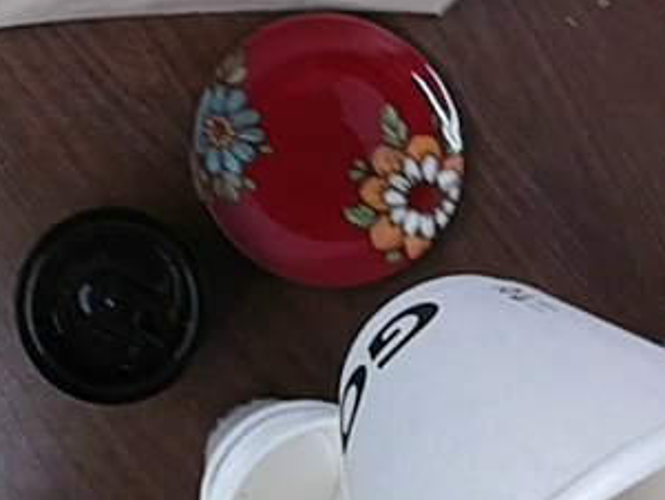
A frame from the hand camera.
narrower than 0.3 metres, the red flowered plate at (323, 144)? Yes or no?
yes

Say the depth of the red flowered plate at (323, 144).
0.417 metres

